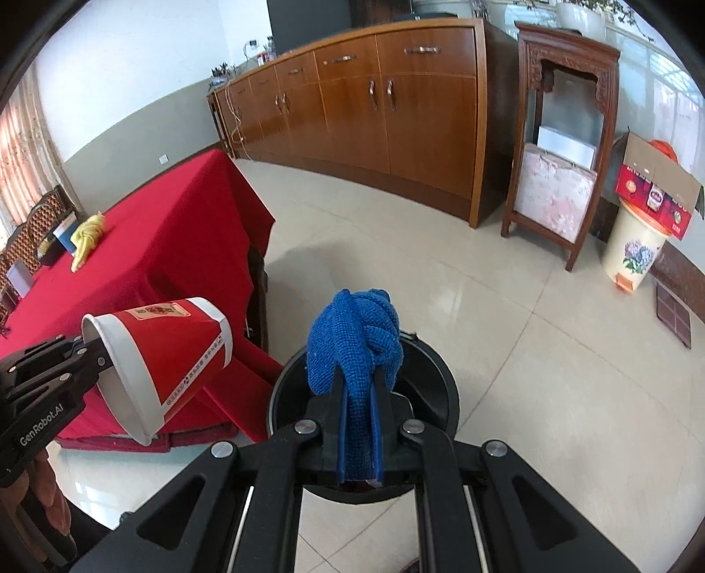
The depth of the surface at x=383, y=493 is 23.7 centimeters.
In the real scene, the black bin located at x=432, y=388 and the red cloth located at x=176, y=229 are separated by 40.9 centimeters, point to point.
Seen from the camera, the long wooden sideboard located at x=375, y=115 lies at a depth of 89.1 centimeters.
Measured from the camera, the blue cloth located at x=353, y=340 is 11.6 centimeters away.
